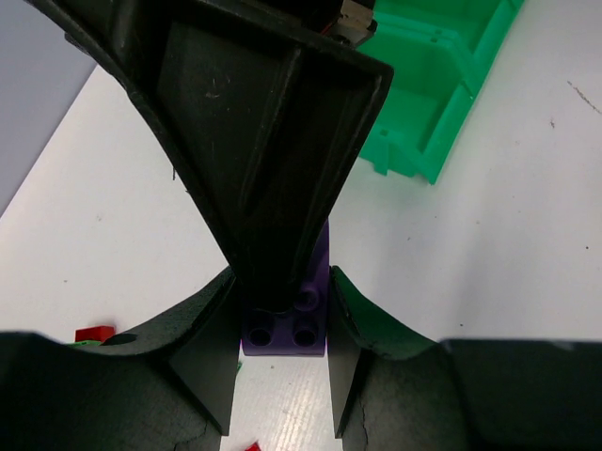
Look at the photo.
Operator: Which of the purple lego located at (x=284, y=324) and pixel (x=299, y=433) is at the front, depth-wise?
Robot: the purple lego located at (x=284, y=324)
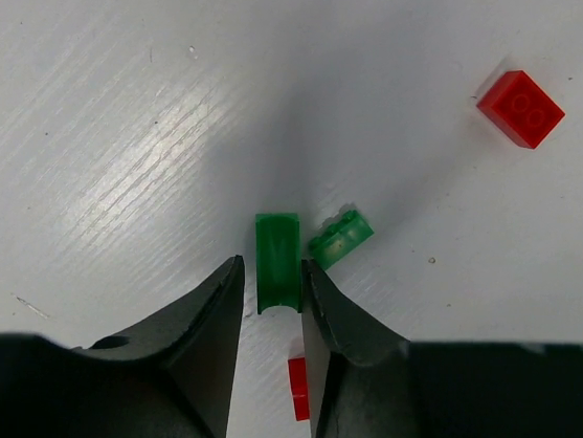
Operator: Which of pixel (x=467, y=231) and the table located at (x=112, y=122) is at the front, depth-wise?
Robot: the table located at (x=112, y=122)
